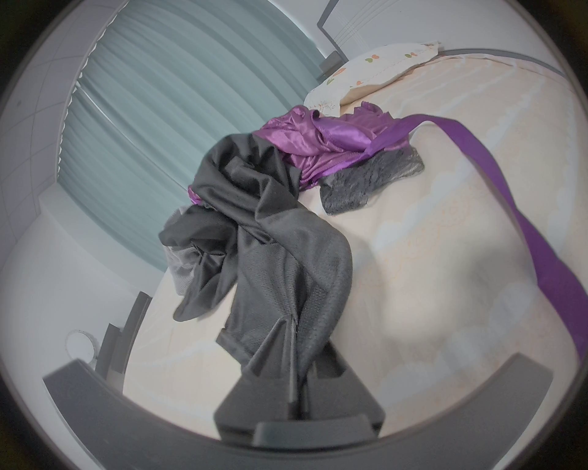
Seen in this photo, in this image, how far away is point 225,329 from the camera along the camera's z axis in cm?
12.7

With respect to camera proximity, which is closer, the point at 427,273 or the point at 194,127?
the point at 427,273

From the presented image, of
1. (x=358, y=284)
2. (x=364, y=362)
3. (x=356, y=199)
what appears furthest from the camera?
(x=356, y=199)

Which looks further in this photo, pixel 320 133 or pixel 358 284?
pixel 320 133

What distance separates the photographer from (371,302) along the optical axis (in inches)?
3.06

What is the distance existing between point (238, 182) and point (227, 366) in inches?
7.30

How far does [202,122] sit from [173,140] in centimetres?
33.0

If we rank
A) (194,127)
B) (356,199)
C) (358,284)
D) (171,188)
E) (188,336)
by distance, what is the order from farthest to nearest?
(171,188) > (194,127) > (188,336) > (356,199) > (358,284)

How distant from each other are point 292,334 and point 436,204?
0.114 metres

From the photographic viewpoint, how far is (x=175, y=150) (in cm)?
112.3

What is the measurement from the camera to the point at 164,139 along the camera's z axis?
1.036 meters

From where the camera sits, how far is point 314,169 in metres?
0.185

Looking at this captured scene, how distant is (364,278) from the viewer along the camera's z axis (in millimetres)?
89

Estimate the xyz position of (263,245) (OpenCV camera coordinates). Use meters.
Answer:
(-0.028, 0.009, 0.145)

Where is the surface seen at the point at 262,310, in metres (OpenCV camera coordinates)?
(-0.022, 0.054, 0.106)

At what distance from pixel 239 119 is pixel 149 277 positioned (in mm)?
2533

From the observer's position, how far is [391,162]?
0.387ft

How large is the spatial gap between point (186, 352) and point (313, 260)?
9.28 inches

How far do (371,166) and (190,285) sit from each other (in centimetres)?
29.2

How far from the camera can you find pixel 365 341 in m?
0.067

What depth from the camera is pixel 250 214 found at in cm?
16.9

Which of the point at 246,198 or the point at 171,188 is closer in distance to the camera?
the point at 246,198

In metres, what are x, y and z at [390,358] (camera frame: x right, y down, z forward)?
(0.044, 0.056, 0.054)
